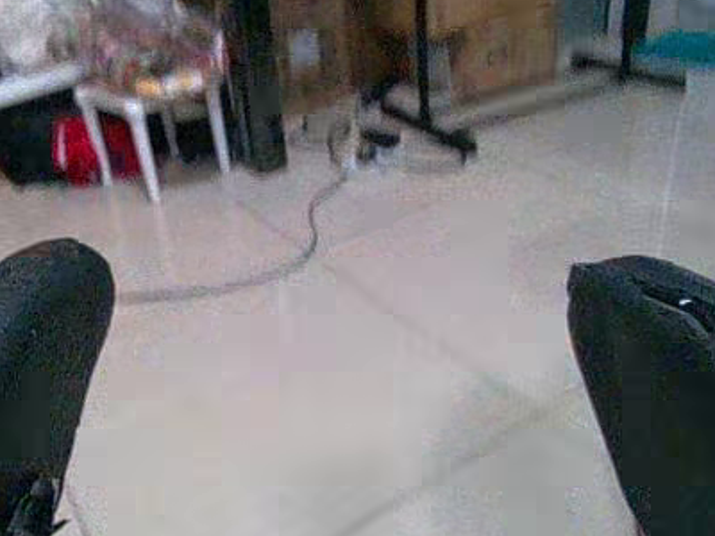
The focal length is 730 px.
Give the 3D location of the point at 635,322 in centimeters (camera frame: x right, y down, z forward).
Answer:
(3.1, 0.6, 8.6)

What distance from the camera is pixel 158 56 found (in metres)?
1.482

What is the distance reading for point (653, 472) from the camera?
8.6 centimetres

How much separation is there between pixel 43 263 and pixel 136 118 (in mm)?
1526

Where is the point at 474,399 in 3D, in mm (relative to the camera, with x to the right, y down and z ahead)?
(161, 181, 1038)

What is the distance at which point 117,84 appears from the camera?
151.3 centimetres

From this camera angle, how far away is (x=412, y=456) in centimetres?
95.8

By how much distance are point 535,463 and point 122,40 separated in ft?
3.738

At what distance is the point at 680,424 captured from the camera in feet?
0.263

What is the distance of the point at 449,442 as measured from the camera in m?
0.975

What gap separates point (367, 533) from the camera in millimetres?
870

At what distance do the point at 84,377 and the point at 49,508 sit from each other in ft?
0.050

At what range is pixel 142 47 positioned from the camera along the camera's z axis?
1465 millimetres

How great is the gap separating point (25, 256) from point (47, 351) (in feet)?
0.088

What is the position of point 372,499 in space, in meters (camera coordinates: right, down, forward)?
(0.018, 0.281, 0.907)

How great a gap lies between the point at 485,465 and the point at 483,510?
6.7cm

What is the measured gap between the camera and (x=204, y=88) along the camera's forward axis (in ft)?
5.016
